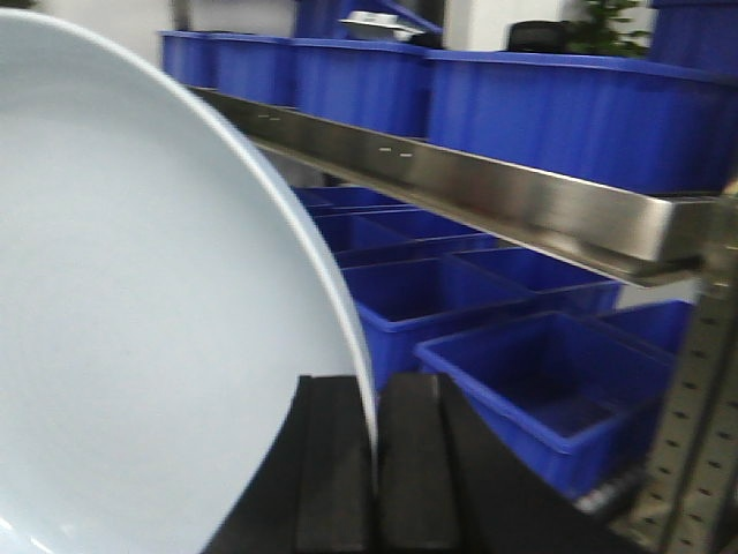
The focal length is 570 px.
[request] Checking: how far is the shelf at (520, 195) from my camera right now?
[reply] around 29.6 in
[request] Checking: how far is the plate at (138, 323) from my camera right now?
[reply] around 6.0 in
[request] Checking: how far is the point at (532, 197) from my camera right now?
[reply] around 29.0 in
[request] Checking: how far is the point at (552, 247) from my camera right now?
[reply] around 28.6 in
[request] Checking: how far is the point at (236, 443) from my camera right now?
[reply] around 5.8 in
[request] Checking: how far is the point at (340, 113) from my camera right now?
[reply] around 46.0 in
